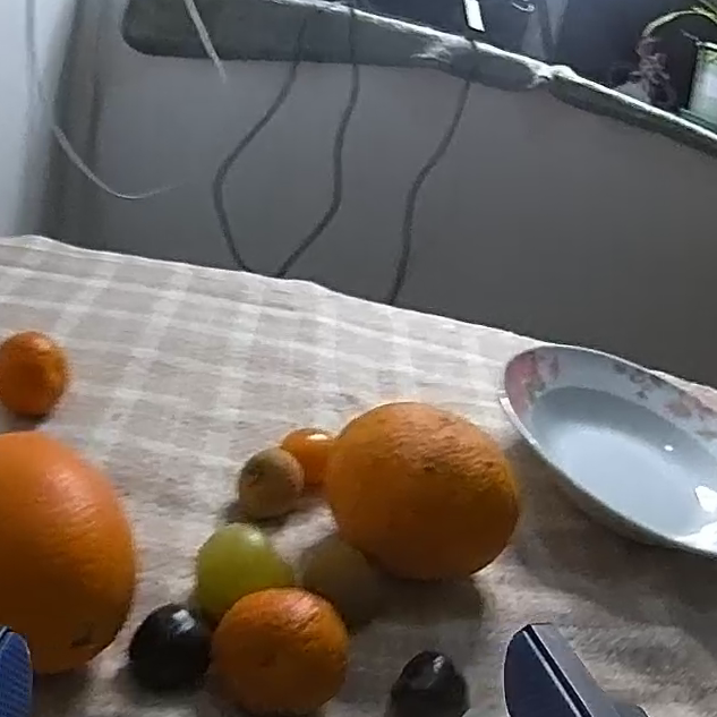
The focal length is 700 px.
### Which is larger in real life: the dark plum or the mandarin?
mandarin

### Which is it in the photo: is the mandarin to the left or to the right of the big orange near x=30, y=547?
right

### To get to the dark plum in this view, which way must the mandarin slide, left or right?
left

